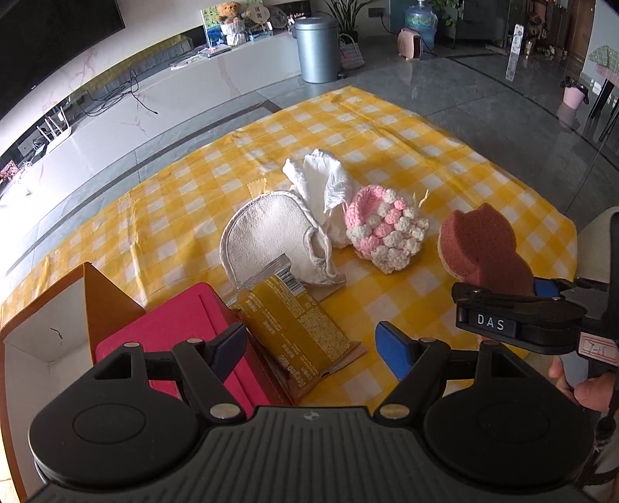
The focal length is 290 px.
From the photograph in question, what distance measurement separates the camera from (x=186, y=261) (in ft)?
1.16

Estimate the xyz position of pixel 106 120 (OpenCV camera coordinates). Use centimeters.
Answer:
(-107.8, -73.4, 111.1)

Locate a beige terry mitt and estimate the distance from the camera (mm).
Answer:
[270,240], 341 mm

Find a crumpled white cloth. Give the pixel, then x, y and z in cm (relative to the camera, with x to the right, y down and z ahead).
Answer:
(325, 190), at (1.6, -8.1, 33.5)

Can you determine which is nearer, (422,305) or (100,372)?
(100,372)

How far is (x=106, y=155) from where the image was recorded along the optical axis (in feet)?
4.09

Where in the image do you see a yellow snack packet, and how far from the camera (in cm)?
[298,329], 25.8 cm

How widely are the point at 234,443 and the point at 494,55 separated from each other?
334.0cm

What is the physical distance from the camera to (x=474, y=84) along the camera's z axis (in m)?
1.44

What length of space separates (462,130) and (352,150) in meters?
1.04

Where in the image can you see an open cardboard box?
(42,332)

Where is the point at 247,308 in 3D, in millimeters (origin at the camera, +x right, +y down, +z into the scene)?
(-58, 45, 258)

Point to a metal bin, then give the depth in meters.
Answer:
(317, 48), 1.296 meters

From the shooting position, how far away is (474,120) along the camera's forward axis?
1179 mm

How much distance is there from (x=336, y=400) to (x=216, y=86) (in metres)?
1.67

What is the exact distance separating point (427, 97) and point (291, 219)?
1.47 metres

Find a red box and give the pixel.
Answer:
(185, 332)

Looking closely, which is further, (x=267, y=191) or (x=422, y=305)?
(x=267, y=191)

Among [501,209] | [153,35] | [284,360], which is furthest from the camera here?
[153,35]

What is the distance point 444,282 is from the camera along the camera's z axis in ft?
1.01

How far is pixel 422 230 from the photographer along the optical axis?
0.30 meters

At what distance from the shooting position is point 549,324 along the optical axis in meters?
0.11

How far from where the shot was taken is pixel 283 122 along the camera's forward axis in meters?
0.51
